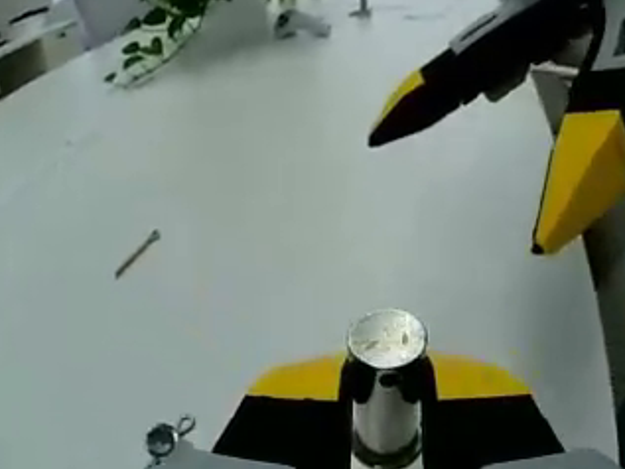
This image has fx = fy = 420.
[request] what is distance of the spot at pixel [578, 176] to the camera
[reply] Roughly 10.3 cm
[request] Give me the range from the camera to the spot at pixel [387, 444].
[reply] Roughly 12.3 cm
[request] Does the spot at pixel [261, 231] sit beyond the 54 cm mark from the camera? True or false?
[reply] False
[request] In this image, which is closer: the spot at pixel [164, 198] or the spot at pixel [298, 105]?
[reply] The spot at pixel [164, 198]
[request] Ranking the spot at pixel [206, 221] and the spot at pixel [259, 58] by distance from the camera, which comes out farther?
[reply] The spot at pixel [259, 58]
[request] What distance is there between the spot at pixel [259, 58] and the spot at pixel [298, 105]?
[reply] Roughly 25.8 cm
